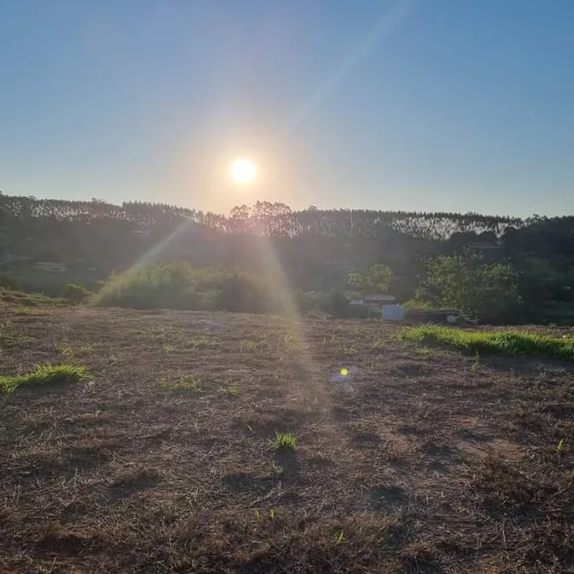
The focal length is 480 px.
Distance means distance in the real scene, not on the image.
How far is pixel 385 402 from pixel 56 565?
2.35 m

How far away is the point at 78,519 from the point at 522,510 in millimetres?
1762

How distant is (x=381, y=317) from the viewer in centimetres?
1267

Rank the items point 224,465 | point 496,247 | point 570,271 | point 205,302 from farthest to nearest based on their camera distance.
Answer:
point 496,247, point 570,271, point 205,302, point 224,465

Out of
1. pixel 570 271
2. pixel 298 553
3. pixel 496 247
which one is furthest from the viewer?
pixel 496 247

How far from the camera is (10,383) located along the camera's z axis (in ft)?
11.6

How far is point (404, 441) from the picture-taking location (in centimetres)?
268

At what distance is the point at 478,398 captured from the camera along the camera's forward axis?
354 cm

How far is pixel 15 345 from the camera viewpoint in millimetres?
5228

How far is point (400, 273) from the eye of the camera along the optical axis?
112 feet

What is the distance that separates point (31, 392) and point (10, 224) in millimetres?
43789

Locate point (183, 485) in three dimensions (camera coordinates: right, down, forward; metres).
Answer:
(-0.46, 0.88, 2.13)

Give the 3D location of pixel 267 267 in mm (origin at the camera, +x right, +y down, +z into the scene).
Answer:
(-1345, -1346, 33253)

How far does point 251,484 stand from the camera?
2.15 metres

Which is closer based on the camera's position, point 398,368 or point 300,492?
point 300,492

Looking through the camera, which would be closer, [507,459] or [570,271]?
[507,459]

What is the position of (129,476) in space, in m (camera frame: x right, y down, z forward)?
(-0.72, 0.86, 2.18)

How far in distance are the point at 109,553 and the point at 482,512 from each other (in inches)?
56.0

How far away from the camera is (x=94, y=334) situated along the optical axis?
6184 mm

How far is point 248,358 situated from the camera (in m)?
4.83

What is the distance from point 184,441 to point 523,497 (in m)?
1.67

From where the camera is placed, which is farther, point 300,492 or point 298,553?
point 300,492

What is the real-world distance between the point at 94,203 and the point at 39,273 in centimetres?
2277
